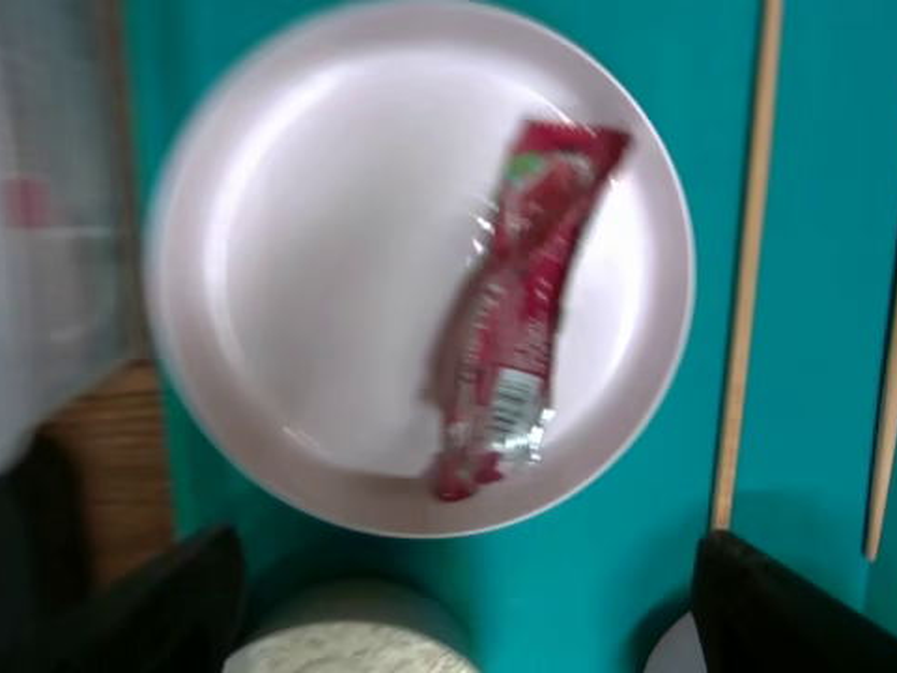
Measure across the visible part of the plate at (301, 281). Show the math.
Real span ≈ 18.5 cm
Edges: (146, 269), (694, 269)
Span in the image = 694 − 146 = 548 px
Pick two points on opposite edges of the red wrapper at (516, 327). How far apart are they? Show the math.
Real span ≈ 14.2 cm
Edges: (469, 495), (575, 123)
Span in the image = √((575 − 469)² + (495 − 123)²) = 387 px
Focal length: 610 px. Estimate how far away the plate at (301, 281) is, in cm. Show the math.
Distance from the camera = focal length × real span ÷ span in the image = 610 × 18.5 ÷ 548 = 20.6 cm
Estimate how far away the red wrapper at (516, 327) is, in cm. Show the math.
Distance from the camera = focal length × real span ÷ span in the image = 610 × 14.2 ÷ 387 = 22.4 cm
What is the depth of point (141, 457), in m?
0.24
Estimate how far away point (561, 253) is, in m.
0.22
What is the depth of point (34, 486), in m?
0.22
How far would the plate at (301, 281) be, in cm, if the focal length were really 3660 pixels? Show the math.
Distance from the camera = focal length × real span ÷ span in the image = 3660 × 18.5 ÷ 548 = 123.6 cm
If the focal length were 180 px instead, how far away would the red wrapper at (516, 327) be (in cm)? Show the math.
Distance from the camera = focal length × real span ÷ span in the image = 180 × 14.2 ÷ 387 = 6.6 cm
